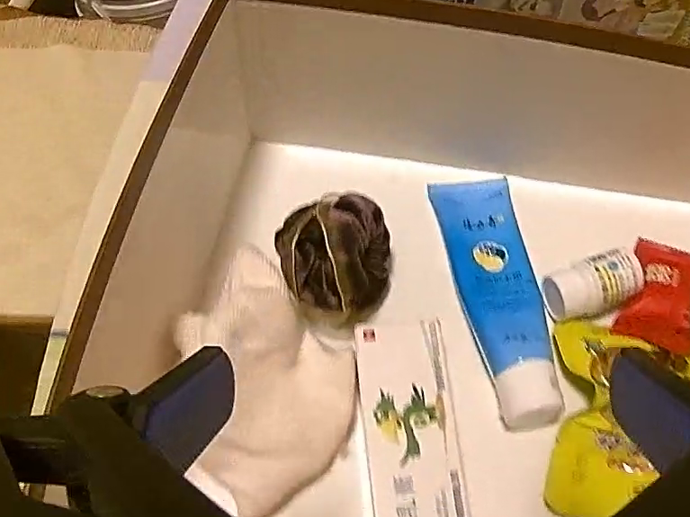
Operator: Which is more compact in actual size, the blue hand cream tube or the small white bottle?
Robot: The small white bottle
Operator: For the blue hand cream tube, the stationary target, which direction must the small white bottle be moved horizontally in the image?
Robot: Left
